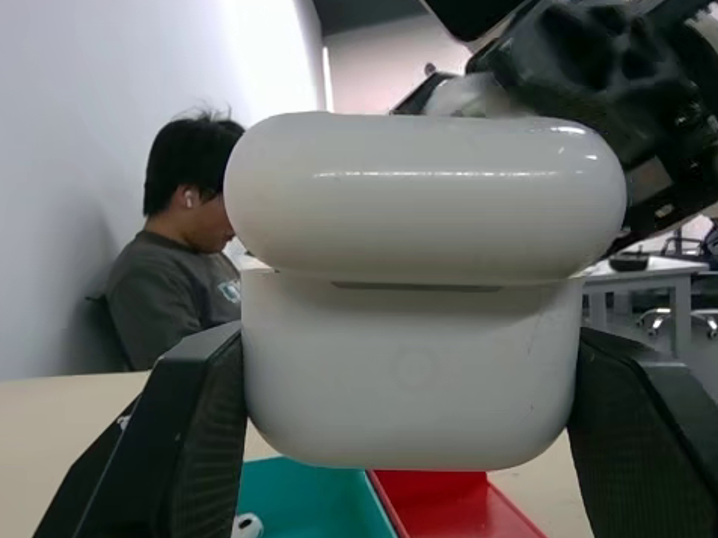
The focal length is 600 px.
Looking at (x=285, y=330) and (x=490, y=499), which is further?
(x=490, y=499)

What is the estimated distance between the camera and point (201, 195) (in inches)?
39.90

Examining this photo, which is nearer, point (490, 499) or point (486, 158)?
point (486, 158)

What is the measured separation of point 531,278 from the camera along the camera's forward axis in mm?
79

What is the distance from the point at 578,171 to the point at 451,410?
0.122ft

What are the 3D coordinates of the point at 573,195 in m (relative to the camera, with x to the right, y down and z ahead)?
(0.027, -0.009, 0.075)

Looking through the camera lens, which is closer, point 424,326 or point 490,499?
point 424,326

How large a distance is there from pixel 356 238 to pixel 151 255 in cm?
91.5

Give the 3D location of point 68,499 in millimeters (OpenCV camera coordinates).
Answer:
(-32, 25, 62)

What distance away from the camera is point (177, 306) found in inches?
35.42

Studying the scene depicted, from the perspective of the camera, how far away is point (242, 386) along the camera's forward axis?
0.090m

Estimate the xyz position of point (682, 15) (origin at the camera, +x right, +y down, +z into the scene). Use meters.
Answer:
(0.066, -0.052, 0.122)

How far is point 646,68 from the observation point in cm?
11.5

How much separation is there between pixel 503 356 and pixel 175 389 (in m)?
0.045

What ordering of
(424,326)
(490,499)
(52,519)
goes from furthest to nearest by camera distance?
(490,499) → (424,326) → (52,519)

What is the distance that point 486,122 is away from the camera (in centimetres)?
8.2

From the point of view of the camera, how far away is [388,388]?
0.281 feet

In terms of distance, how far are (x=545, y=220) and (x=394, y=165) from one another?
2.0 cm

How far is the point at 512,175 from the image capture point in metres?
0.075

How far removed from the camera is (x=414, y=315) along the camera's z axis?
8.6 cm

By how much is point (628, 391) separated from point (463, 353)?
0.88 inches

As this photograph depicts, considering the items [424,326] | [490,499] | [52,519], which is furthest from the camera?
[490,499]
